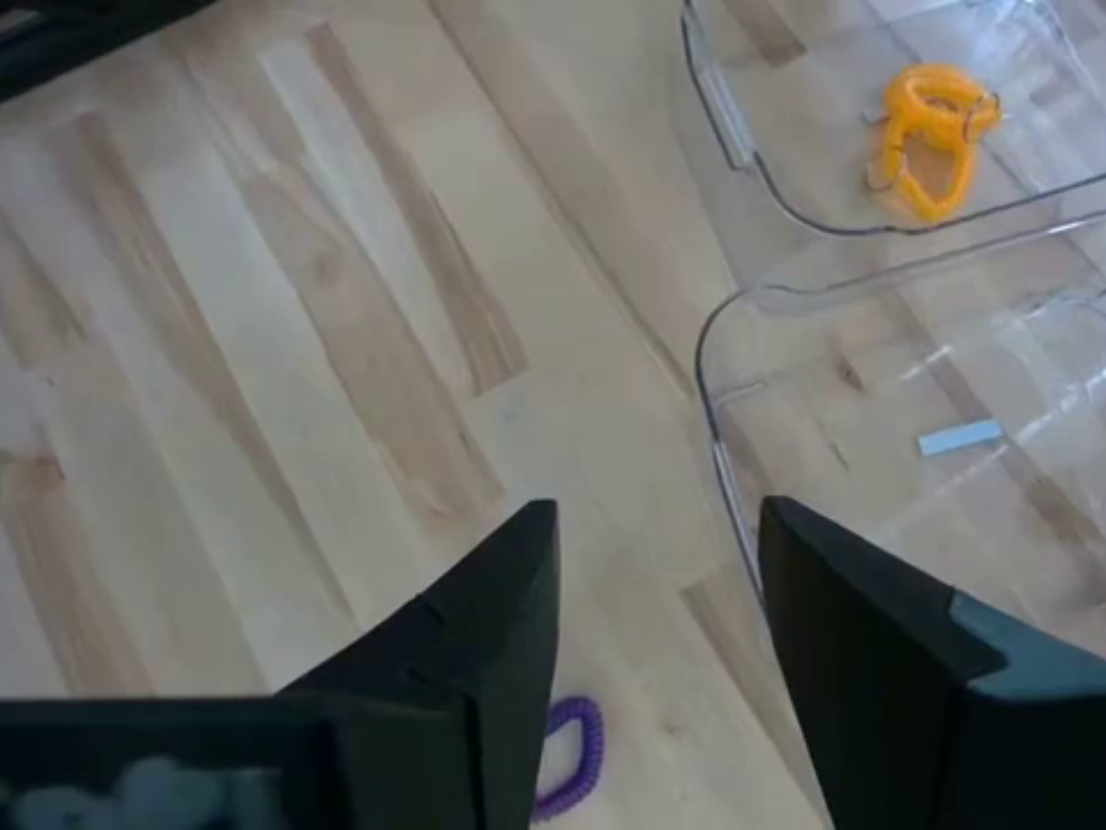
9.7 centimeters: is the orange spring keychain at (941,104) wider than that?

no

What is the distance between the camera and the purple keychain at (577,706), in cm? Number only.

32.7

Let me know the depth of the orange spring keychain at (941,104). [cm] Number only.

39.2

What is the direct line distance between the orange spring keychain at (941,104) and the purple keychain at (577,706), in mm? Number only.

354

